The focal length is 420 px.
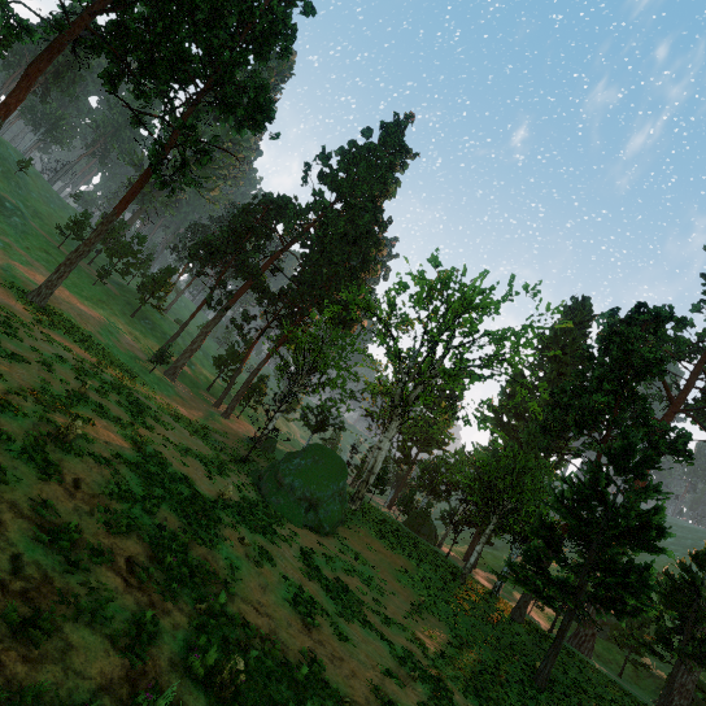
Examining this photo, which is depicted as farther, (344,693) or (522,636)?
(522,636)

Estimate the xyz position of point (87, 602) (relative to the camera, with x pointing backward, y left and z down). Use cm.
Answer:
(-770, 505, 473)

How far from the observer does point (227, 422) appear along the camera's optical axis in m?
42.5

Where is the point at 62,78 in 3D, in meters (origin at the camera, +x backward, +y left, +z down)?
(-63.23, 47.03, -44.42)

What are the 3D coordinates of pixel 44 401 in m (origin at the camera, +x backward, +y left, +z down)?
(-14.72, 11.43, 1.79)

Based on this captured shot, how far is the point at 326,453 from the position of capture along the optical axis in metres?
31.4

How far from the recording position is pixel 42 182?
222ft

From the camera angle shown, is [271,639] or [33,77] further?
[33,77]

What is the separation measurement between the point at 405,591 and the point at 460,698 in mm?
8258

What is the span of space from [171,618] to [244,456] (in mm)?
25383

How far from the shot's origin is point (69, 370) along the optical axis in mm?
20827

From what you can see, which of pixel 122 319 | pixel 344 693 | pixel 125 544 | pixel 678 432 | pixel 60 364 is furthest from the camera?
pixel 122 319

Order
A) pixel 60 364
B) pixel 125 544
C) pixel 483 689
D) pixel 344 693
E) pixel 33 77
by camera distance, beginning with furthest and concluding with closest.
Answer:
pixel 33 77 → pixel 60 364 → pixel 483 689 → pixel 344 693 → pixel 125 544

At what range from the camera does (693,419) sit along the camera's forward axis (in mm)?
46077

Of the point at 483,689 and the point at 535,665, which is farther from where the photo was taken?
the point at 535,665

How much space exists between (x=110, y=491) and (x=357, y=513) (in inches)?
881

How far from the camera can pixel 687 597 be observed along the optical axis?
32.1 m

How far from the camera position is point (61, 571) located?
26.0 ft

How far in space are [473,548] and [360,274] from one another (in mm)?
36617

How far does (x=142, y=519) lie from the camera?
12.1 meters

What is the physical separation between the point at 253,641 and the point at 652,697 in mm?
48157

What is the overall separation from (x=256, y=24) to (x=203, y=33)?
434 inches

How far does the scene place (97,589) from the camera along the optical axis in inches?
324
